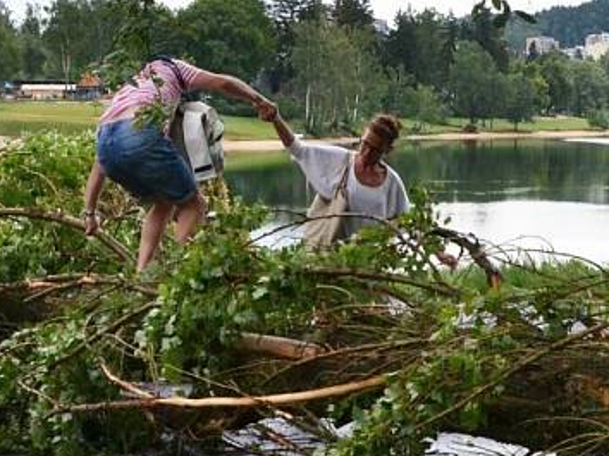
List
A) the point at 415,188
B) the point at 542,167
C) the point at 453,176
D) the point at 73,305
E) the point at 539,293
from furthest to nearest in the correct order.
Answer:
1. the point at 542,167
2. the point at 453,176
3. the point at 73,305
4. the point at 415,188
5. the point at 539,293

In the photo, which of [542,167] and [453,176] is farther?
[542,167]

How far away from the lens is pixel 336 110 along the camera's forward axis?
5707 centimetres

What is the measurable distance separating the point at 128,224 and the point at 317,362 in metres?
4.69

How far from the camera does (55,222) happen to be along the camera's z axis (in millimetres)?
10855

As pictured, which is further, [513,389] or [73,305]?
[73,305]

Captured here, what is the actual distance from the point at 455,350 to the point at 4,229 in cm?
534

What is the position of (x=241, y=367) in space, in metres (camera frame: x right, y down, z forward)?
(-0.30, 0.67, 7.34)

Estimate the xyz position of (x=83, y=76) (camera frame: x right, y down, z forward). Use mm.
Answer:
(-1162, -797, 7999)

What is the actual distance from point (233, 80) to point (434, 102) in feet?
202

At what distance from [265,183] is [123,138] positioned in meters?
34.5

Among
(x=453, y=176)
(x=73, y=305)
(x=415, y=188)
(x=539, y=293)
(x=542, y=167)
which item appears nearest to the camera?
(x=539, y=293)

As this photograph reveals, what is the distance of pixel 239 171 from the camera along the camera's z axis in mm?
51272

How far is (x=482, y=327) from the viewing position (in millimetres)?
6283

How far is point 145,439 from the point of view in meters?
8.43

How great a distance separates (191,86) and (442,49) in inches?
2402

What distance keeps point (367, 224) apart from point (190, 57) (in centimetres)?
159

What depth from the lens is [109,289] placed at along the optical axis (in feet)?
28.5

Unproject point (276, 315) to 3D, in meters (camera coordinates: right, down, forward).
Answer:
(-0.14, 0.42, 7.30)

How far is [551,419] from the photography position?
6.51 metres

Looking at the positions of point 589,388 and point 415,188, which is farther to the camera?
point 415,188

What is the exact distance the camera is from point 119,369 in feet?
26.4

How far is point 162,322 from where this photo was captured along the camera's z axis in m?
7.42
